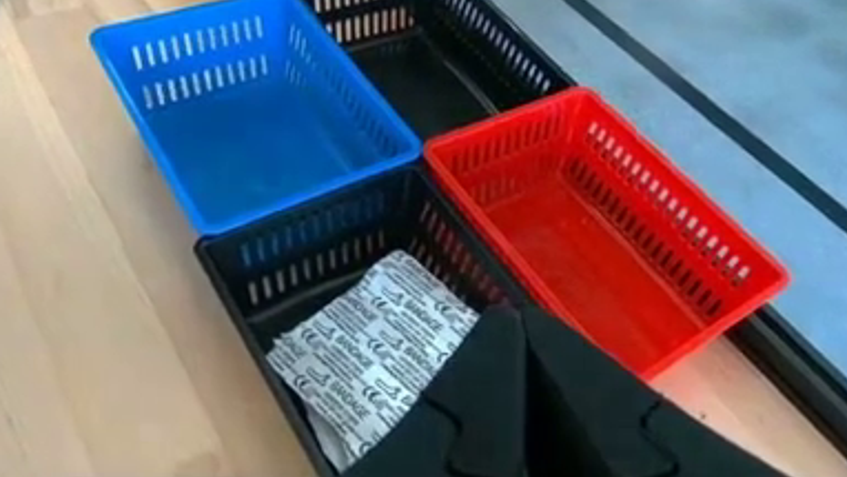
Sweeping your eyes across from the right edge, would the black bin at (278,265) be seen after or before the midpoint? After
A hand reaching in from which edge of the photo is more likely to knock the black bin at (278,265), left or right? Left
